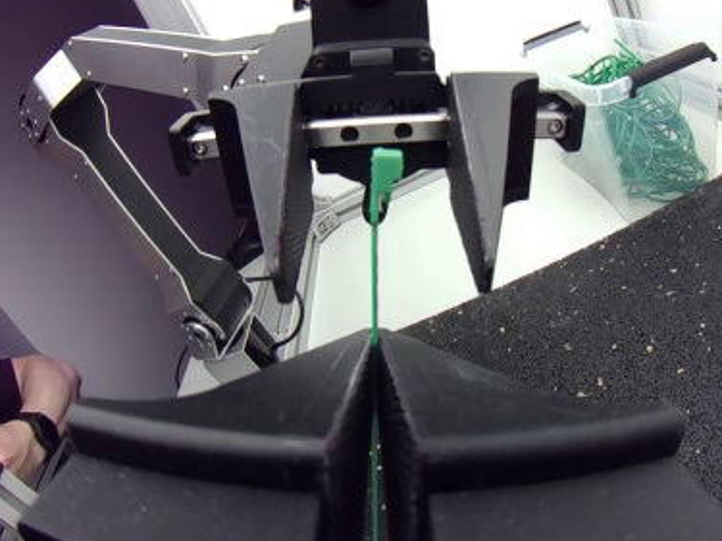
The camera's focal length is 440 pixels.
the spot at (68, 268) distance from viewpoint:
143.5 centimetres
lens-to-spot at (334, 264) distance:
69.2 centimetres
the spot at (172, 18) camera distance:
58.8 centimetres
